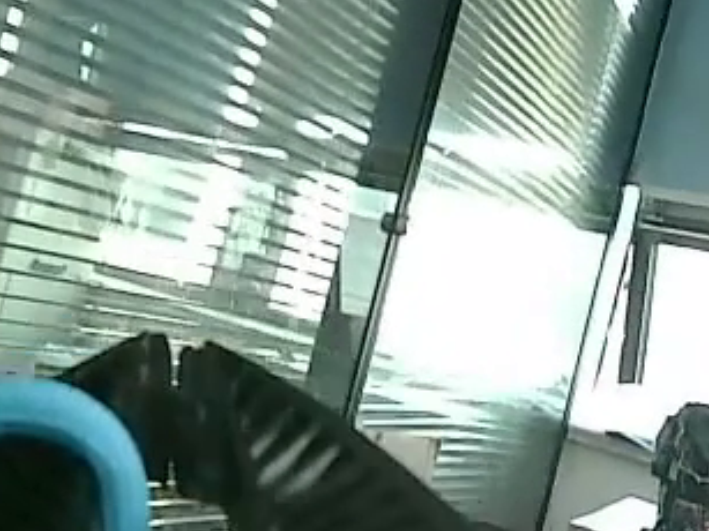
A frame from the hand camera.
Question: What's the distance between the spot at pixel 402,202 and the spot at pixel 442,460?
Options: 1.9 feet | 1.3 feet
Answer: 1.9 feet

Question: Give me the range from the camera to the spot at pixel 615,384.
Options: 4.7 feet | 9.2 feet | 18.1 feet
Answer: 9.2 feet

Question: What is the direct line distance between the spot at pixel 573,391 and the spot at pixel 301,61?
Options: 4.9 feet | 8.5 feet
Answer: 4.9 feet

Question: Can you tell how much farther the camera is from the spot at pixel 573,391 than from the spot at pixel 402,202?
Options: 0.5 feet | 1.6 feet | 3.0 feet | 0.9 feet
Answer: 3.0 feet

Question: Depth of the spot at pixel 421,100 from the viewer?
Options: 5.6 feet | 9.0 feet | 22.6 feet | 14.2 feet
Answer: 5.6 feet

